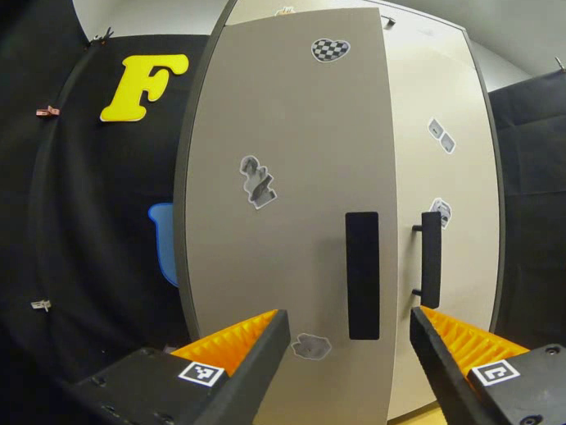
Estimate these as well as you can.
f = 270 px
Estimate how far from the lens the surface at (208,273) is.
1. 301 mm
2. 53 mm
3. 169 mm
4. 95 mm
1

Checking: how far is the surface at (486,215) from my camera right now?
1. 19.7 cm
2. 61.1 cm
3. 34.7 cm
3

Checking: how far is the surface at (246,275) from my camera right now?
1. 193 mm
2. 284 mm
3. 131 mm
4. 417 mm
2

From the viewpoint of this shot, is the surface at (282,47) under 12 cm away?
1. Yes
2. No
2

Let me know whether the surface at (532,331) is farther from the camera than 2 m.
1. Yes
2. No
2

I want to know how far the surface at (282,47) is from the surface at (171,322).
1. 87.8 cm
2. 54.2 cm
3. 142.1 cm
1

